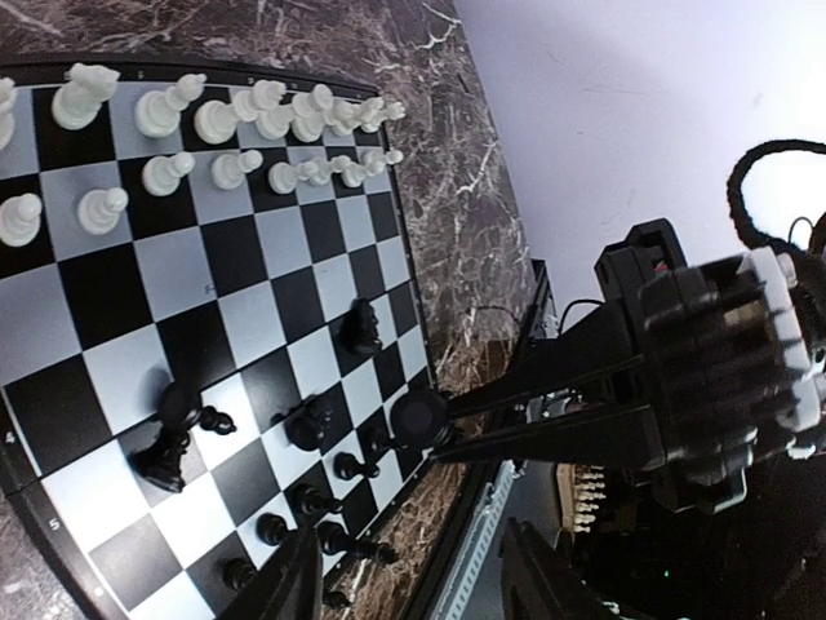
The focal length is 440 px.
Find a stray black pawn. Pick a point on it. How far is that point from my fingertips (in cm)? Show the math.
Where the fingertips would meet: at (412, 546), depth ≈ 9.2 cm
Stray black pawn: at (349, 468), depth ≈ 23.0 cm
Forward = object depth - fingertip depth = 23.0 - 9.2 = 13.8 cm
Right of the fingertips ≈ -3.1 cm
Down from the fingertips ≈ 3.1 cm
Distance = √(forward² + right² + down²) = √(13.8² + (-3.1)² + 3.1²) = 14.5 cm
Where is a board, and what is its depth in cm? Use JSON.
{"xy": [222, 291], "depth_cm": 17.7}
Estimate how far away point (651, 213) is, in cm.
59.9
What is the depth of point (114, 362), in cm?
13.4
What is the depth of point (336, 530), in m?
0.216
